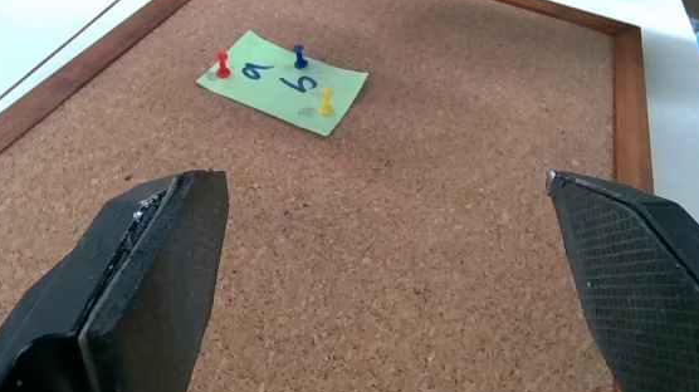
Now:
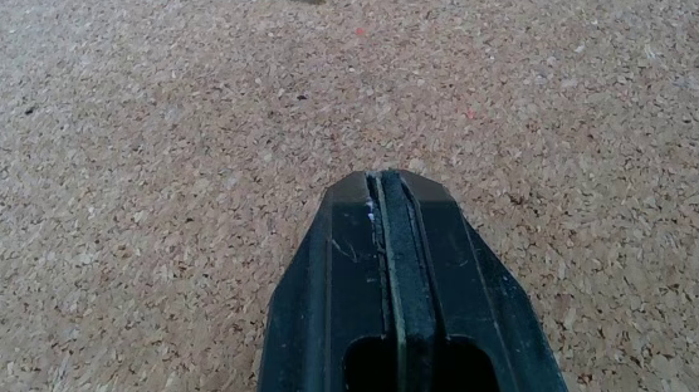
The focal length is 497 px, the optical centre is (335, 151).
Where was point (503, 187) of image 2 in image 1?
[411, 283]
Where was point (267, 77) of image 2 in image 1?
[285, 186]
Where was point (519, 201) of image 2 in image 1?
[418, 292]
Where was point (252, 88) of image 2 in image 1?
[275, 192]
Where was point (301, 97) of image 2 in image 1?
[304, 205]
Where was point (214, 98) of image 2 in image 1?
[251, 194]
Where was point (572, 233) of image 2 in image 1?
[441, 314]
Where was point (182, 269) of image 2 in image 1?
[230, 301]
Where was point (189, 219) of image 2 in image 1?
[234, 271]
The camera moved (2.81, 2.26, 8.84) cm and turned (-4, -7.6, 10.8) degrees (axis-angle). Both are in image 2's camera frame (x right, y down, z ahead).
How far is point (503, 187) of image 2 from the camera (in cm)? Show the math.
Same point in image 1: (411, 283)
Lens distortion: small
Corrected for the turn = (411, 283) rotated by (4, 7.6, -10.8) degrees = (499, 227)
Parallax in y = 227 - 187 = 40 px
Pixels from centre = 227 - 151 = 76 px
Depth = (focal length × move down - pixels from centre × move ahead) / parallax = (497 × 2.26 - 76 × 8.84) / 40 = (1123.22 - 671.84) / 40 = 451.38 / 40 = 11.3 cm
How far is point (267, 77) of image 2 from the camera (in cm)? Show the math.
Same point in image 1: (285, 186)
Lens distortion: small
Corrected for the turn = (285, 186) rotated by (4, 7.6, -10.8) degrees = (355, 154)
Parallax in x = 355 - 267 = 88 px
Pixels from centre = 355 - 335 = 20 px
Depth = (focal length × move right - pixels from centre × move ahead) / parallax = (497 × 2.81 - 20 × 8.84) / 88 = (1396.57 - 176.8) / 88 = 1219.77 / 88 = 13.9 cm
